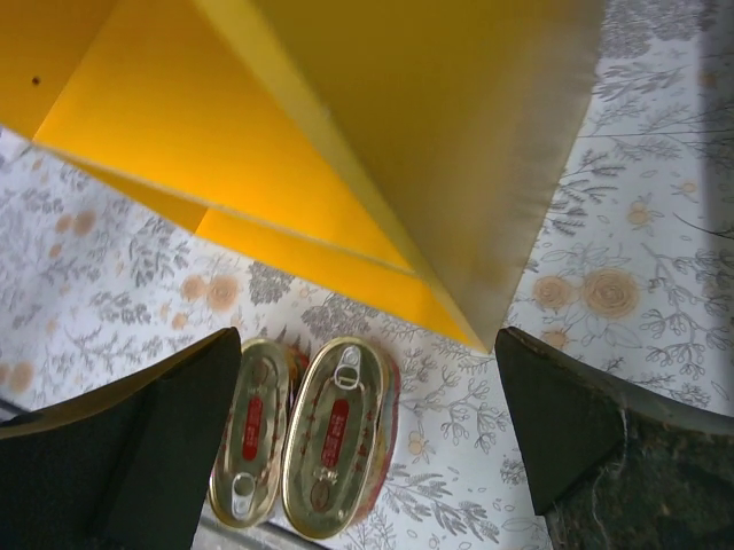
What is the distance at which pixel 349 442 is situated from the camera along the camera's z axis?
332 millimetres

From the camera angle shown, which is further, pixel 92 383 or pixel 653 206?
pixel 92 383

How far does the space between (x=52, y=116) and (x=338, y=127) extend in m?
0.340

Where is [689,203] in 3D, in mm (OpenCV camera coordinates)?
(242, -58, 337)

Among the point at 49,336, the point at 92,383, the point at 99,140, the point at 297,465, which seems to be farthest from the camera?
the point at 49,336

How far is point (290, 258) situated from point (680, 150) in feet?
1.130

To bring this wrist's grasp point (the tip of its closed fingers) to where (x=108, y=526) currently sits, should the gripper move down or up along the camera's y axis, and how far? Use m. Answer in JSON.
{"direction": "down", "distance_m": 0.023}

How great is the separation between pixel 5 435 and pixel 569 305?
0.349 m

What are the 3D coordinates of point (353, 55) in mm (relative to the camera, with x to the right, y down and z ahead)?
(-4, -46, 91)

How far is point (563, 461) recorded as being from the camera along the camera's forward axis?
9.7cm

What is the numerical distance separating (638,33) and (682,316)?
0.843 feet

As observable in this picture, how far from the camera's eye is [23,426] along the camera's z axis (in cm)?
6.9

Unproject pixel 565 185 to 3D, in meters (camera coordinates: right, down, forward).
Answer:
(0.163, -0.080, 0.375)

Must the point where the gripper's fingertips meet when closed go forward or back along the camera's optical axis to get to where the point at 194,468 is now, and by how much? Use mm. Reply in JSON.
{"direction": "back", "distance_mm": 40}

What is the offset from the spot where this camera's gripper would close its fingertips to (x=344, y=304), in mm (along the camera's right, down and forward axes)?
(-24, 3, 263)

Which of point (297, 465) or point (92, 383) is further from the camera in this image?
point (92, 383)

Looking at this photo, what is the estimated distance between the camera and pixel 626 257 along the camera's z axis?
0.341m

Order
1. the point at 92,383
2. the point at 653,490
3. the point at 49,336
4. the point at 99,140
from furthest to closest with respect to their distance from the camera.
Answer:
the point at 49,336
the point at 92,383
the point at 99,140
the point at 653,490

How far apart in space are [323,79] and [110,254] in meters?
0.553

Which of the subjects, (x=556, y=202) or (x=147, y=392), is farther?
(x=556, y=202)

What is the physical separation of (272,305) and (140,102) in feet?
0.697

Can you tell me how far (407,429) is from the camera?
1.180 feet

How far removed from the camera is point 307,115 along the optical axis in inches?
3.53

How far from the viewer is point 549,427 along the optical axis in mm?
104

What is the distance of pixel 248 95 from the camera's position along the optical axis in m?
0.253

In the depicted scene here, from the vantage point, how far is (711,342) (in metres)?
0.306

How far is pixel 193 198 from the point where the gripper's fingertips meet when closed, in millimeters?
157
